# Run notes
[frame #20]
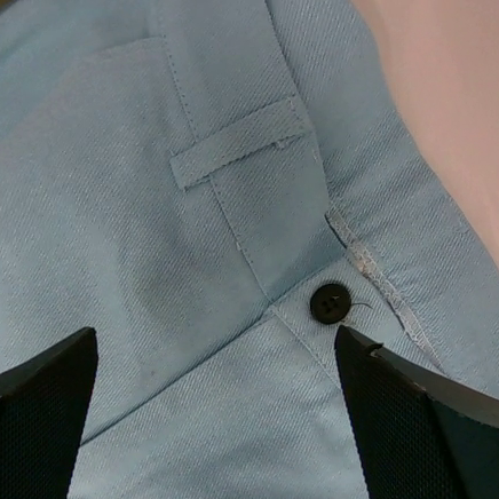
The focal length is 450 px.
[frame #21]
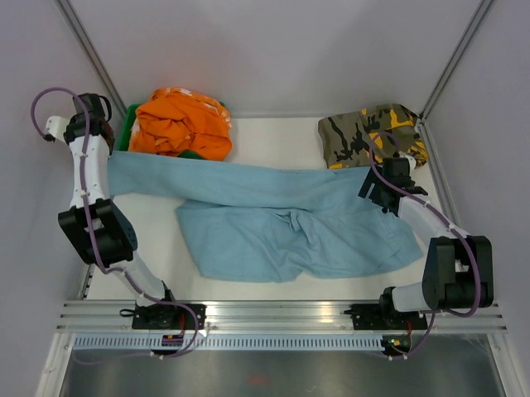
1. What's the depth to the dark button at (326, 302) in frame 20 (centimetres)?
~19.6 centimeters
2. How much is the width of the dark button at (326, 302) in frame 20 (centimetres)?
~1.9 centimeters
